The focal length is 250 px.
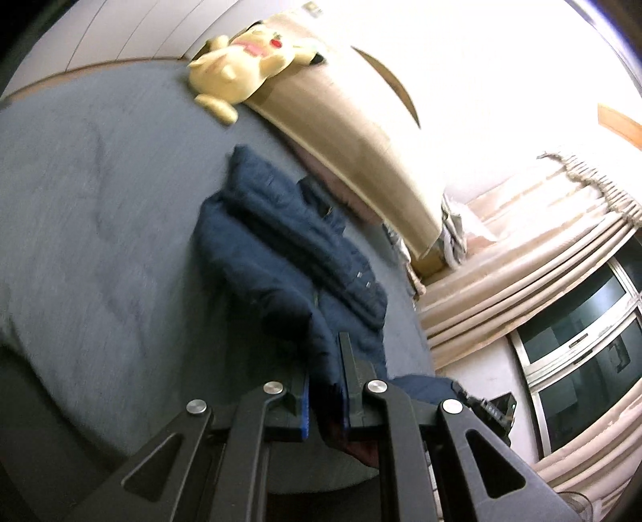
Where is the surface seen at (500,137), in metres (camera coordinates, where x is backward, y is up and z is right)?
(-1.539, 1.285, 1.662)

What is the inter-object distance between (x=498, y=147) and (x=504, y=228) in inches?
31.63

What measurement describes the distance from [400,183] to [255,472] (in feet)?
2.995

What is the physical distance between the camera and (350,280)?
0.499m

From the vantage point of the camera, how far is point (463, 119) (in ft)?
5.004

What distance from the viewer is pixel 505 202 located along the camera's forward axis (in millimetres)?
1692

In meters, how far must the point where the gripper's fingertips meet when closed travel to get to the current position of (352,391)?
0.057

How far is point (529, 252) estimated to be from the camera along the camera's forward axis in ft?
4.000

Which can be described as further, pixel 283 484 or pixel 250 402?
pixel 283 484

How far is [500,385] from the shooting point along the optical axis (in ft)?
3.727

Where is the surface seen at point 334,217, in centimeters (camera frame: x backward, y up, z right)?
(-61.2, 15.1, 3.9)

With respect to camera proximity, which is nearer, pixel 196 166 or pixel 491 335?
pixel 196 166

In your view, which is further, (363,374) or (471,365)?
(471,365)

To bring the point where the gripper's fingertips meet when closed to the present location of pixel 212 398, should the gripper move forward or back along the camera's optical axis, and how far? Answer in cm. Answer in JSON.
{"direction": "forward", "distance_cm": 7.7}

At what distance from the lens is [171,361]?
7.59 inches

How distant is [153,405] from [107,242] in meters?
0.161

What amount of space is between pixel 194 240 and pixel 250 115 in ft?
1.868

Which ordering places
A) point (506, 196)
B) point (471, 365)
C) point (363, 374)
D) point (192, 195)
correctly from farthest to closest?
point (506, 196)
point (471, 365)
point (192, 195)
point (363, 374)

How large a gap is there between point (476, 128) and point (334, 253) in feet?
7.013

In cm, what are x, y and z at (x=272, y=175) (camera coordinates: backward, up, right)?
(-45.6, 20.2, -9.4)

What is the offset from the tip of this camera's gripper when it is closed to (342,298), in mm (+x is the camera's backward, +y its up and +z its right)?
(-348, -7, 45)

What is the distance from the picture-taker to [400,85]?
1.352 metres

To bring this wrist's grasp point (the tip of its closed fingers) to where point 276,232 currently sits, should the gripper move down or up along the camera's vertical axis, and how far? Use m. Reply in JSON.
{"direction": "up", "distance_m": 0.105}

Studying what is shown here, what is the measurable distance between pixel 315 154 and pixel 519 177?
216.7cm

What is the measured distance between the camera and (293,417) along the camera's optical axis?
0.222 ft

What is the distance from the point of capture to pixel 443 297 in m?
1.662

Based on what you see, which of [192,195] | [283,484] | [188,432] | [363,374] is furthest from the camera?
[192,195]
